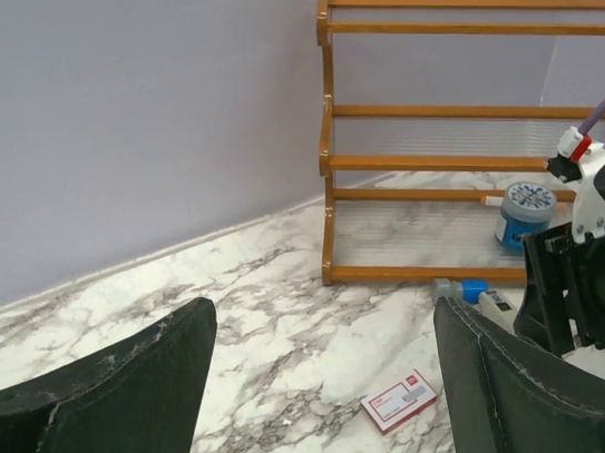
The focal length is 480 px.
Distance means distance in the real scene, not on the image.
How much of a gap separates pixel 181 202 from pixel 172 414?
1.890 feet

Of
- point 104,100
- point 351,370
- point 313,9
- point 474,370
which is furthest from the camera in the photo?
point 313,9

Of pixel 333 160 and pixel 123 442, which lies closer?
pixel 123 442

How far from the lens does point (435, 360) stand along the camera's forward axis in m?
0.516

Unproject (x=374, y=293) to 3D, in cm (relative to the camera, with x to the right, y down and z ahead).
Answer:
(9.2, 8.4, 59.7)

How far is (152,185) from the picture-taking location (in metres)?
0.634

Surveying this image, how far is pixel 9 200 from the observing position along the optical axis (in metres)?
0.568

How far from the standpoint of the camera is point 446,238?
0.654 metres

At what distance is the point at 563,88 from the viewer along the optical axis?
0.841 meters

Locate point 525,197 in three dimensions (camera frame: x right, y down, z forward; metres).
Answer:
(0.282, -0.037, 0.586)

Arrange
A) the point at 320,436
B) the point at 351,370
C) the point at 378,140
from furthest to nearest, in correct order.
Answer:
the point at 378,140
the point at 351,370
the point at 320,436

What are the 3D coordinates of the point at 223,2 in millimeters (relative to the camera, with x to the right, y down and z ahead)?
(-85, -244, 547)

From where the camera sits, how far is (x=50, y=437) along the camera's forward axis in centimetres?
6.7

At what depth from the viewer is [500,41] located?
2.488ft

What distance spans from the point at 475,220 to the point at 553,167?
332 millimetres

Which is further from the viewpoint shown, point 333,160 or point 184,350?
point 333,160

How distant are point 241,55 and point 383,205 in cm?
29.3

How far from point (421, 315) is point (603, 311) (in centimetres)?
24.6

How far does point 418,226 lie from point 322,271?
7.03 inches

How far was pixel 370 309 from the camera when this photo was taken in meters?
0.578

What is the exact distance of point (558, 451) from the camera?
2.44 inches

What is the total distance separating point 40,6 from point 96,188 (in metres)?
0.203

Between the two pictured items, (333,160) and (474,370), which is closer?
(474,370)
